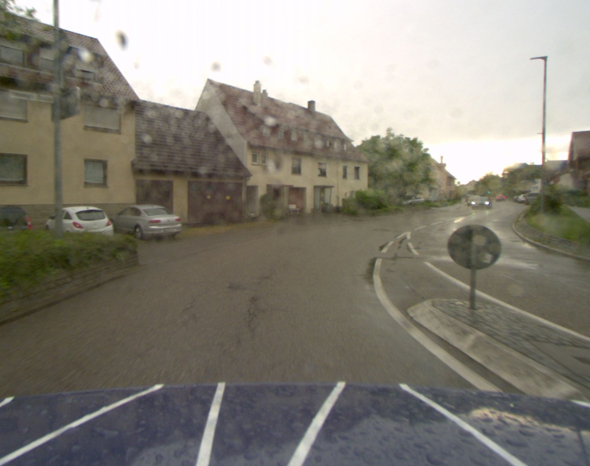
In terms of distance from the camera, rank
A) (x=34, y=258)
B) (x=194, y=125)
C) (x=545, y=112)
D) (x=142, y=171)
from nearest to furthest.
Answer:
1. (x=34, y=258)
2. (x=142, y=171)
3. (x=545, y=112)
4. (x=194, y=125)

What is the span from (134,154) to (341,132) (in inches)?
1067

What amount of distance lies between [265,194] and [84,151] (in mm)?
13407

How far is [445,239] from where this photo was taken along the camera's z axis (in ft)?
57.6

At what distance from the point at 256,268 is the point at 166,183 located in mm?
12972

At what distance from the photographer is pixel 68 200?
595 inches

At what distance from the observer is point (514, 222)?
2735 centimetres

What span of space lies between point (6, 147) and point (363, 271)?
15066 mm

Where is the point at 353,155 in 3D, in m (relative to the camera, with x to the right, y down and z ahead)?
(5.65, -8.01, 37.62)

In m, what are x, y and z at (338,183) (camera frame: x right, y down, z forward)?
(3.72, -4.70, 34.46)

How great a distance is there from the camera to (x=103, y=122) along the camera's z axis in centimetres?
1621

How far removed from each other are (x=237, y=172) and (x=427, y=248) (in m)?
13.6

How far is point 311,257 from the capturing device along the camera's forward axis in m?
11.0

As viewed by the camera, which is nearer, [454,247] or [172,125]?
[454,247]

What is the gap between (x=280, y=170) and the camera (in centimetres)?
2748

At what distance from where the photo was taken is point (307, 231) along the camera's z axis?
18.4 meters

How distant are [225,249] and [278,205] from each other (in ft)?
55.5

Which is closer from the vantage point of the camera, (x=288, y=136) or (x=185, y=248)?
(x=185, y=248)

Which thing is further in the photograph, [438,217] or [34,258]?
[438,217]

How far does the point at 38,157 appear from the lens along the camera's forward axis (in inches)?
564

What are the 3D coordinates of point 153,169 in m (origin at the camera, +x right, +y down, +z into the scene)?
(-7.84, -3.48, 18.34)

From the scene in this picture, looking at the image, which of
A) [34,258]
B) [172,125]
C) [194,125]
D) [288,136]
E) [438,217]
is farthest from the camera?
[438,217]

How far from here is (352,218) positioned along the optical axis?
29046 mm
